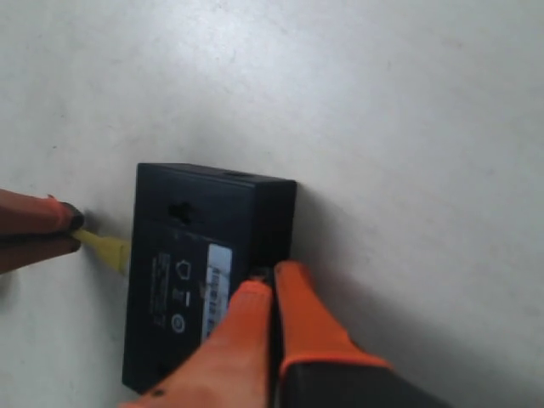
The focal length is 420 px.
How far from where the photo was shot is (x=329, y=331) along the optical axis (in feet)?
0.270

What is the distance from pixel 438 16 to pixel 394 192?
0.046m

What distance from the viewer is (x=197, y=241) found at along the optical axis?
12.3cm

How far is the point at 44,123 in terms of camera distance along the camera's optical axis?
0.218 m

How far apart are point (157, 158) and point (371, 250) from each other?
0.093 m

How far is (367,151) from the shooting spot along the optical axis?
0.118m

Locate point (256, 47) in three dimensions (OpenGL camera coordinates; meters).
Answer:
(-0.005, 0.046, -0.139)

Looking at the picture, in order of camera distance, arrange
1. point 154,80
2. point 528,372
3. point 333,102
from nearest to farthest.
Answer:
point 528,372 < point 333,102 < point 154,80

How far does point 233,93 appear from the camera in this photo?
145 millimetres

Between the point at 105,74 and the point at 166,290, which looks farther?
the point at 105,74

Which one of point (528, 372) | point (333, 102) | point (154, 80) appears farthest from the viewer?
point (154, 80)

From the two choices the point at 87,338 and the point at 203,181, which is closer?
the point at 203,181

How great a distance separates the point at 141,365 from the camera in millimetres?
141

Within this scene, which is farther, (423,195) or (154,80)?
(154,80)

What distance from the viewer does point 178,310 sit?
0.424 feet

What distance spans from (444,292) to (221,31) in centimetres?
11.0

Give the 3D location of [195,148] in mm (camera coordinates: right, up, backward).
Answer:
(-28, 14, -156)

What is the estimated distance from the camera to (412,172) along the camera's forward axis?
112 mm

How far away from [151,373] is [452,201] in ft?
0.352

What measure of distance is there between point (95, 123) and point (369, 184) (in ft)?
0.438

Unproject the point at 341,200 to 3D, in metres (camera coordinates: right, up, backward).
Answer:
(0.021, -0.005, -0.123)

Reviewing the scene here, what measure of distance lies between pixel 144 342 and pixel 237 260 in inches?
2.04

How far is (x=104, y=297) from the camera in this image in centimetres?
19.2
